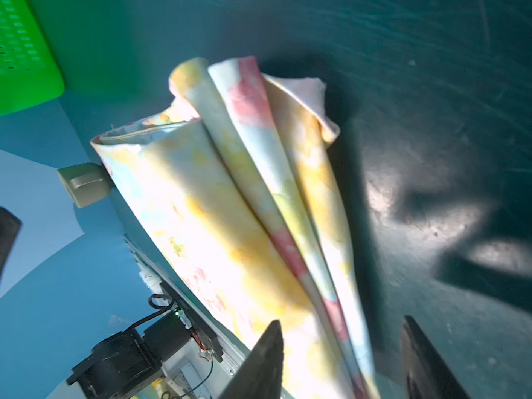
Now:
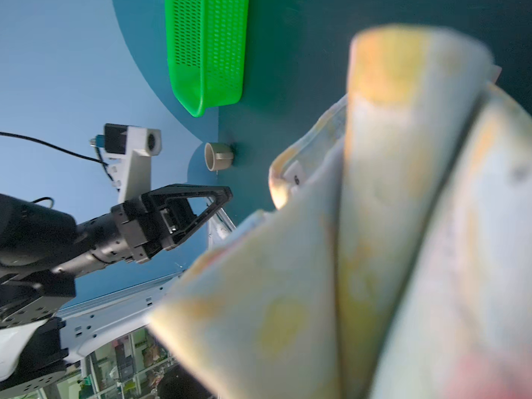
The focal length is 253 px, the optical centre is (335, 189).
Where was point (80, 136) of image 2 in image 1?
out of view
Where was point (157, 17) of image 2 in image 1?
out of view
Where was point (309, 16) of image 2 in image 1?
out of view
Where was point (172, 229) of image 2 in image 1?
out of view
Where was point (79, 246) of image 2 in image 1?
out of view
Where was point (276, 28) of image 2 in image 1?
out of view
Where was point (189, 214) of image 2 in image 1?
out of view
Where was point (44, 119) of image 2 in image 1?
out of view
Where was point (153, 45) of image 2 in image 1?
out of view
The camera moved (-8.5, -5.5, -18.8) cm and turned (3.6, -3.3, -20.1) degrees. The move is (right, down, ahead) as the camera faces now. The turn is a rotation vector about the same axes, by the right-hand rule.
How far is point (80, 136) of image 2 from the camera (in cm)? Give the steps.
Match in image 1: out of view, so can't triangulate
Depth ≈ 59.9 cm
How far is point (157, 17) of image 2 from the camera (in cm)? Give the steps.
Match in image 1: out of view, so can't triangulate
Depth ≈ 58.7 cm
